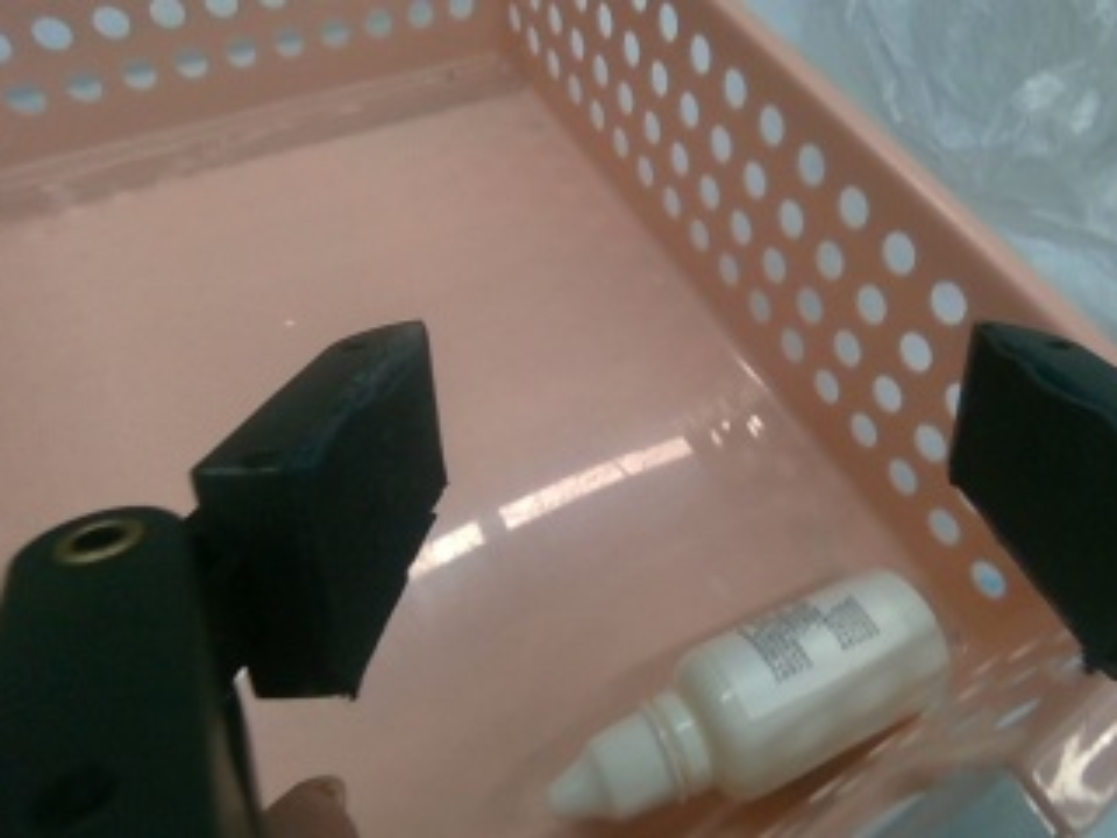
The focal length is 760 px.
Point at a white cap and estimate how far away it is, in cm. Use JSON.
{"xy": [637, 773], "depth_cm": 14.1}
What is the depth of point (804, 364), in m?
0.198
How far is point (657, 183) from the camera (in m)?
0.226
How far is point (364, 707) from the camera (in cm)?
16.3
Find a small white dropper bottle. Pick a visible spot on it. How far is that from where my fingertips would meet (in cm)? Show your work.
Where the fingertips would meet: at (693, 386), depth ≈ 10.8 cm
Small white dropper bottle: at (797, 686), depth ≈ 14.4 cm
Ahead = object depth − fingertip depth = 14.4 − 10.8 = 3.6 cm
Right of the fingertips ≈ 2.1 cm
Down from the fingertips ≈ 5.5 cm
Distance = √(ahead² + right² + down²) = √(3.6² + 2.1² + 5.5²) = 6.9 cm
